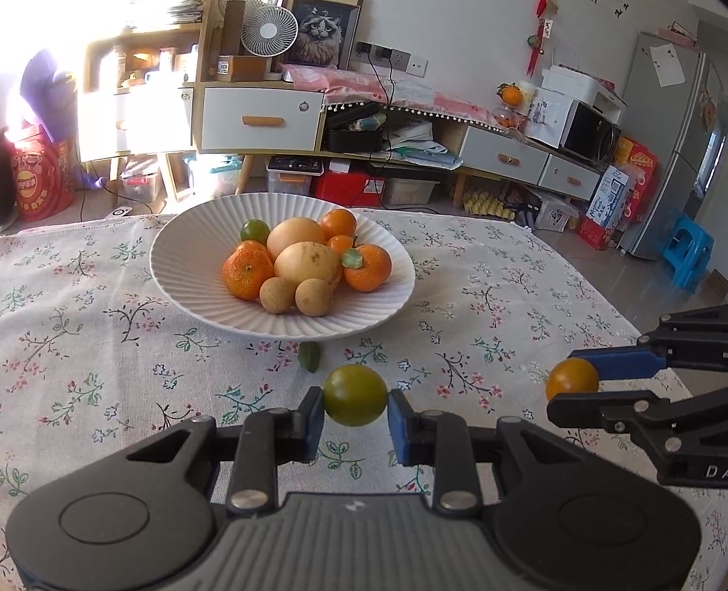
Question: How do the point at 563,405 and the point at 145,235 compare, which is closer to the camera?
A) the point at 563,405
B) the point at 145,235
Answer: A

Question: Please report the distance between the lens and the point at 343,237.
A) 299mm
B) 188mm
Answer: A

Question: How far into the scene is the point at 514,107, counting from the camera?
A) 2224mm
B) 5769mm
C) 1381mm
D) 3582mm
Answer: C

